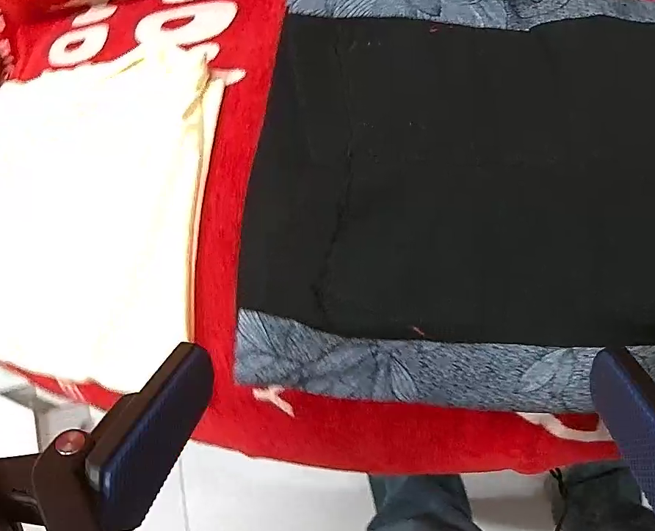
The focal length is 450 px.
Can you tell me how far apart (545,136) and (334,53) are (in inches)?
7.36

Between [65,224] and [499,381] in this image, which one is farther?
[65,224]

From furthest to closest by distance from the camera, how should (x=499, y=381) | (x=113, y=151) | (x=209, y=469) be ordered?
(x=209, y=469), (x=113, y=151), (x=499, y=381)

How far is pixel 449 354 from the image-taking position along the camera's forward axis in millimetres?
301

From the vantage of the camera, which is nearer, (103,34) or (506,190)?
(506,190)

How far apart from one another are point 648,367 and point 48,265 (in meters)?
0.555

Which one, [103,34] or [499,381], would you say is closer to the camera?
[499,381]

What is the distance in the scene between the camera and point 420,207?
0.320 meters

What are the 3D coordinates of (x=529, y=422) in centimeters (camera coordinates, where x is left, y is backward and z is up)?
(-15.4, -31.8, -12.9)

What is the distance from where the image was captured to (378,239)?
32.2 centimetres

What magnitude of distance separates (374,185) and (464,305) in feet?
0.356

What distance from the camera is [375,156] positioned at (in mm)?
333

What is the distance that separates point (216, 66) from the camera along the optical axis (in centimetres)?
40.9

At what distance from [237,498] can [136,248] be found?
2.241 feet

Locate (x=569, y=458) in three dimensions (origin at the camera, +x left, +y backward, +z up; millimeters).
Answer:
(-197, -324, -173)

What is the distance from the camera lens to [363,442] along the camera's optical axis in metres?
0.349

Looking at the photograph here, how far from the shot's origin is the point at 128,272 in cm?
37.8

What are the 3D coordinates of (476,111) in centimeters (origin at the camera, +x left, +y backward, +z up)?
(-11.5, -32.5, 11.9)

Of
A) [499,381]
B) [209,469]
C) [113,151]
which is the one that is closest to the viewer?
[499,381]

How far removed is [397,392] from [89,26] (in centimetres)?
59.2

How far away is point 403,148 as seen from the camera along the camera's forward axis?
330mm

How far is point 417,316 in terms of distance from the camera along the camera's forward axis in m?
0.309

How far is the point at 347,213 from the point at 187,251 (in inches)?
5.39
